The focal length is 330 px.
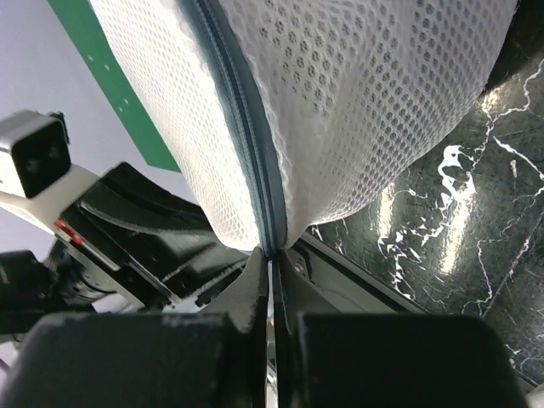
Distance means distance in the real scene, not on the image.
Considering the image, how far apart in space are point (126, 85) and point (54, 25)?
148mm

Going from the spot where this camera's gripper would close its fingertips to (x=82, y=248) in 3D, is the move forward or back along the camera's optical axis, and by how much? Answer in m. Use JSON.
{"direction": "forward", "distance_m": 0.065}

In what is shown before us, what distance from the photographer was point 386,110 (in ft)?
0.435

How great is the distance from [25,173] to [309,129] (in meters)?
0.178

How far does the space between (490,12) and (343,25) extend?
6.6cm

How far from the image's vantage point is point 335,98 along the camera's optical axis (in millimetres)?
115

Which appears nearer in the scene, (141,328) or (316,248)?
(141,328)

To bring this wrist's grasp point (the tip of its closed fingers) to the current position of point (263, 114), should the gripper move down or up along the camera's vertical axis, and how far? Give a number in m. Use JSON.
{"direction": "up", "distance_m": 0.048}

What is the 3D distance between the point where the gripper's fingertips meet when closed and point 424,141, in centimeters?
9.1

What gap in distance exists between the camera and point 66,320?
0.113 feet

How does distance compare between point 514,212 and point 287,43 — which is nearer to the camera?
point 287,43

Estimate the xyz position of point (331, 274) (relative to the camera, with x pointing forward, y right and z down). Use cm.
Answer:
(46.8, 7.9, 9.5)

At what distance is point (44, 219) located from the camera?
20.2cm

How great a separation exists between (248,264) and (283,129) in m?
0.048

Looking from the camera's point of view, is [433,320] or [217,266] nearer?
[433,320]

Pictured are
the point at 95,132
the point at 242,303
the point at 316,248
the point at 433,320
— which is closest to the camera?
the point at 433,320

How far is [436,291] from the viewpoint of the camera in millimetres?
310

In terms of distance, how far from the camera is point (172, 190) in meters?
0.779

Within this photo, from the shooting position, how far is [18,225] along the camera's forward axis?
588 millimetres

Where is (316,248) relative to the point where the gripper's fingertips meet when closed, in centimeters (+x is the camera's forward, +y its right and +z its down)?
(31.3, 5.9, 3.7)

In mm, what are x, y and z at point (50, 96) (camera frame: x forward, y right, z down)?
(533, -364, -180)

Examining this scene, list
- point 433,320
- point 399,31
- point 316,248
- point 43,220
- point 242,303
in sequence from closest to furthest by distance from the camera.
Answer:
point 433,320, point 242,303, point 399,31, point 43,220, point 316,248

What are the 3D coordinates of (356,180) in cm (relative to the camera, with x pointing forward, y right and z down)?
(15.1, 3.7, -1.2)

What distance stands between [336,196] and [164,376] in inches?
4.83

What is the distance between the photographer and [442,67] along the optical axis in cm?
13.2

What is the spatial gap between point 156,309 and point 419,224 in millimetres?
216

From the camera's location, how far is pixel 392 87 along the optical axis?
4.97 inches
